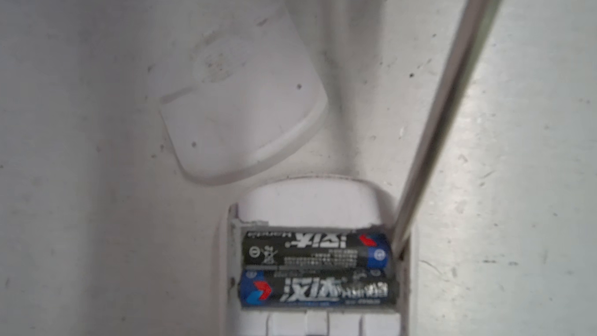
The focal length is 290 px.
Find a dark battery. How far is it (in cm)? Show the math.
Position in the image: (276, 248)
Edge pixels: (242, 248), (389, 248)
Size in pixels = 389 − 242 = 147 px
Real size ≈ 3.8 cm
Distance from the camera = focal length × real size ÷ size in pixels = 290 × 3.8 ÷ 147 = 7.5 cm
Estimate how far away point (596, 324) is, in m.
0.09
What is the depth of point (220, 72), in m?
0.10
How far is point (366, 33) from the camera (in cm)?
9.4
